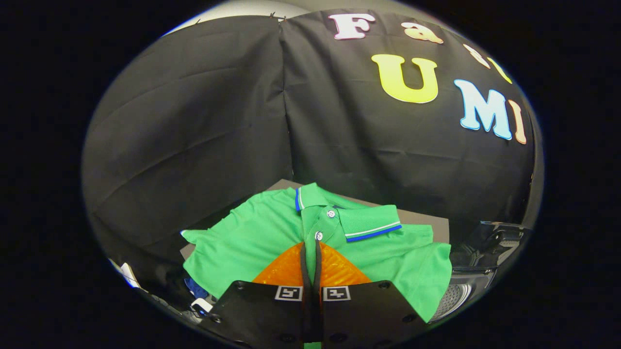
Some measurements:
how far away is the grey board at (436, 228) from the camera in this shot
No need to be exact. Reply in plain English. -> Roughly 200mm.
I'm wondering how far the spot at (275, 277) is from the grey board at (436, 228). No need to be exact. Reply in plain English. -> Somewhere around 262mm.
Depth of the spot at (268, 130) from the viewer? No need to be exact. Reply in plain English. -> Estimated at 719mm.
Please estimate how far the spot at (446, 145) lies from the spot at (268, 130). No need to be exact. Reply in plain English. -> Best guess: 888mm.
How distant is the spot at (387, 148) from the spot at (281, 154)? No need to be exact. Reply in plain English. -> Looks like 558mm.
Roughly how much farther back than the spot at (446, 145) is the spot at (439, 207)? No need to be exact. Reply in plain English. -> I'd say 134mm.
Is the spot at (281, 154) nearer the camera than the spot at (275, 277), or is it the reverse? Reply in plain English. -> Should be the spot at (275, 277).
